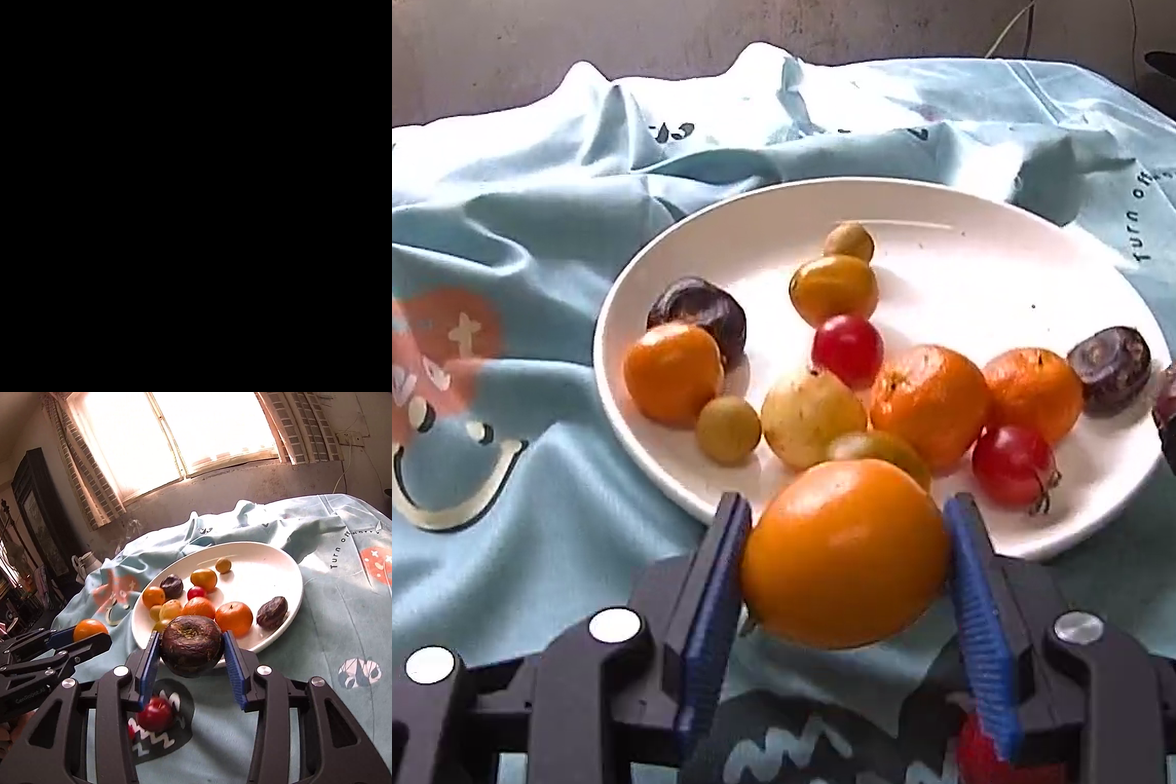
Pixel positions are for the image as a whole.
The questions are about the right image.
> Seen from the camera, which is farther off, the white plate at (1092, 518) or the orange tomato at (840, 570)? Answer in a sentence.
Of the white plate at (1092, 518) and the orange tomato at (840, 570), the more distant from the viewpoint is the white plate.
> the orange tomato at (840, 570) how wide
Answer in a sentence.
The real width of the orange tomato at (840, 570) is roughly 3.5 centimetres.
